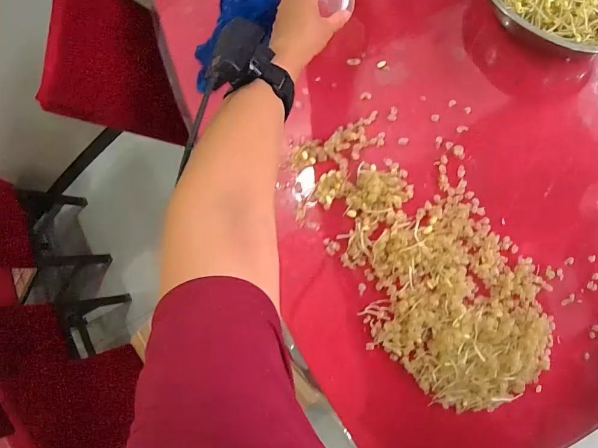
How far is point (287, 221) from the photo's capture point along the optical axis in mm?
456

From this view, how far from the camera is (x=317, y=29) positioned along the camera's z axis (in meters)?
0.358

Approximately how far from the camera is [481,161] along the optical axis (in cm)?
38.1

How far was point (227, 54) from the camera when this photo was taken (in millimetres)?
268

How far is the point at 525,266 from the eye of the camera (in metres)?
0.351

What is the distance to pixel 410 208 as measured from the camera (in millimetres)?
399
